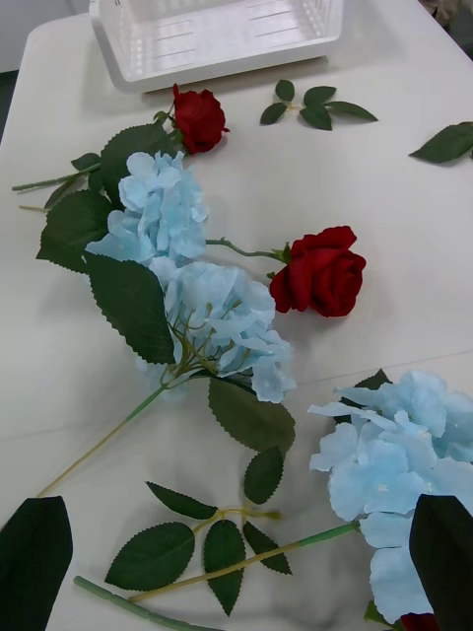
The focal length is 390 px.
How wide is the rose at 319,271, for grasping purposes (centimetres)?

7.1 centimetres wide.

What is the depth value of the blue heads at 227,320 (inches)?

11.9 inches from the camera.

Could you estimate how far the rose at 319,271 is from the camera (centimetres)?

It's roughly 33.2 centimetres from the lens.

